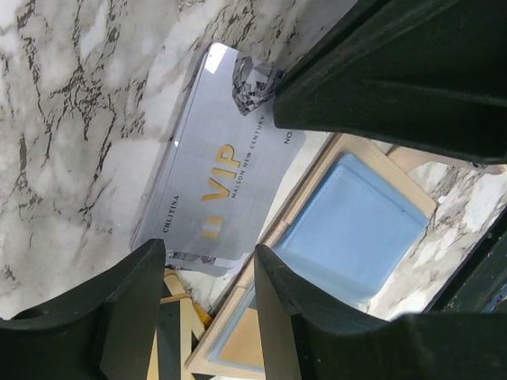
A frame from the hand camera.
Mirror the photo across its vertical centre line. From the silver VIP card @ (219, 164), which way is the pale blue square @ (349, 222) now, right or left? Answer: left
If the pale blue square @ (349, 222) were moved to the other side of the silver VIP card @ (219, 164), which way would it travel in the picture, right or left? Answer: left
